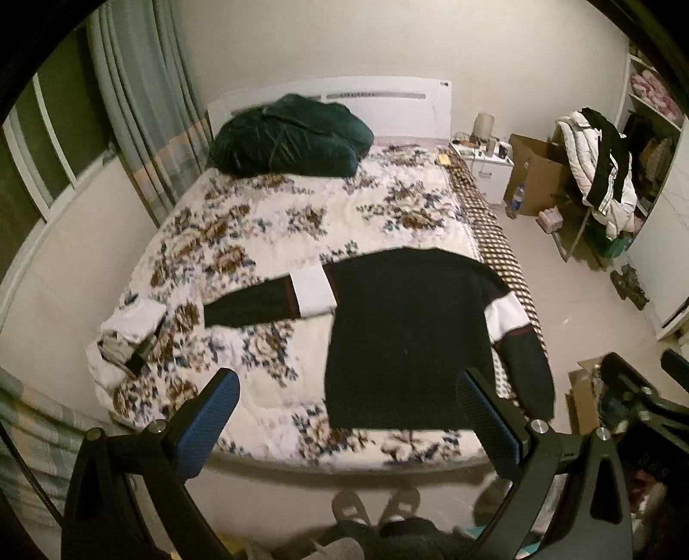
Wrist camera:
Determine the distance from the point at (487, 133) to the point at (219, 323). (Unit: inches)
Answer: about 85.2 in
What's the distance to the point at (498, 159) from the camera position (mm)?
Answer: about 1512 mm
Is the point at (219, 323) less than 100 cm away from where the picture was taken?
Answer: yes
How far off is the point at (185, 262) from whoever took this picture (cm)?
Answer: about 100.2 cm
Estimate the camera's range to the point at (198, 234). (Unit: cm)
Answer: about 110.3 cm
